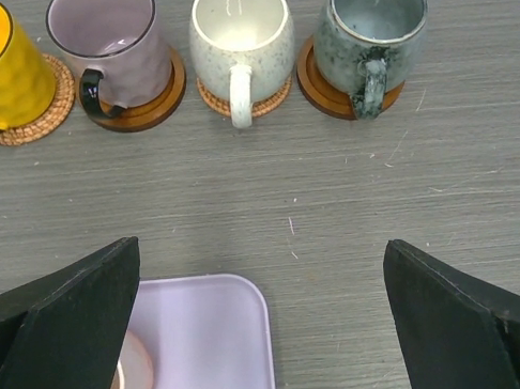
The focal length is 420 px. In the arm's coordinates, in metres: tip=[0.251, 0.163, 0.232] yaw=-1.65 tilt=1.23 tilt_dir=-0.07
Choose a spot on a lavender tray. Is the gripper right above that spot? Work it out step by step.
Lavender tray: pixel (201, 326)
Spot straight below the gripper: (271, 310)
Offset right in the picture ≈ -0.059 m
Offset up in the picture ≈ -0.014 m
Picture right, in the arm's axes = (cos(yaw), sin(yaw)) = (cos(-1.65), sin(-1.65)) = (-0.079, -0.997)
Picture up, in the arm's axes = (-sin(yaw), cos(yaw)) = (0.997, -0.079)
Move = offset right * picture right + offset up * picture up = -0.059 * (-0.079, -0.997) + (-0.014) * (0.997, -0.079) = (-0.009, 0.060) m
Target = tip + move = (0.251, 0.163) + (-0.009, 0.060) = (0.242, 0.223) m
Length of the move = sqrt((-0.009)^2 + 0.060^2) = 0.061 m
Lined up (within 0.02 m)? 0.061 >= 0.02, so no
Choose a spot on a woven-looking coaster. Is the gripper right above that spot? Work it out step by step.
Woven-looking coaster: pixel (20, 135)
Spot straight below the gripper: (271, 310)
Offset right in the picture ≈ -0.243 m
Offset up in the picture ≈ 0.164 m
Picture right, in the arm's axes = (cos(yaw), sin(yaw)) = (cos(-1.65), sin(-1.65)) = (-0.079, -0.997)
Picture up, in the arm's axes = (-sin(yaw), cos(yaw)) = (0.997, -0.079)
Move = offset right * picture right + offset up * picture up = -0.243 * (-0.079, -0.997) + 0.164 * (0.997, -0.079) = (0.183, 0.229) m
Target = tip + move = (0.251, 0.163) + (0.183, 0.229) = (0.434, 0.392) m
Length of the move = sqrt(0.183^2 + 0.229^2) = 0.293 m
Lined up (within 0.02 m)? 0.293 >= 0.02, so no
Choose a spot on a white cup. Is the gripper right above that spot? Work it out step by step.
White cup: pixel (242, 22)
Spot straight below the gripper: (271, 310)
Offset right in the picture ≈ -0.023 m
Offset up in the picture ≈ 0.237 m
Picture right, in the arm's axes = (cos(yaw), sin(yaw)) = (cos(-1.65), sin(-1.65)) = (-0.079, -0.997)
Picture up, in the arm's axes = (-sin(yaw), cos(yaw)) = (0.997, -0.079)
Move = offset right * picture right + offset up * picture up = -0.023 * (-0.079, -0.997) + 0.237 * (0.997, -0.079) = (0.238, 0.004) m
Target = tip + move = (0.251, 0.163) + (0.238, 0.004) = (0.489, 0.167) m
Length of the move = sqrt(0.238^2 + 0.004^2) = 0.238 m
Lined up (within 0.02 m)? 0.238 >= 0.02, so no
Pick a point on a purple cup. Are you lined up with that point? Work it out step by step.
Purple cup: pixel (102, 17)
Spot straight below the gripper: (271, 310)
Offset right in the picture ≈ -0.151 m
Offset up in the picture ≈ 0.251 m
Picture right, in the arm's axes = (cos(yaw), sin(yaw)) = (cos(-1.65), sin(-1.65)) = (-0.079, -0.997)
Picture up, in the arm's axes = (-sin(yaw), cos(yaw)) = (0.997, -0.079)
Move = offset right * picture right + offset up * picture up = -0.151 * (-0.079, -0.997) + 0.251 * (0.997, -0.079) = (0.262, 0.131) m
Target = tip + move = (0.251, 0.163) + (0.262, 0.131) = (0.513, 0.294) m
Length of the move = sqrt(0.262^2 + 0.131^2) = 0.293 m
Lined up (within 0.02 m)? 0.293 >= 0.02, so no
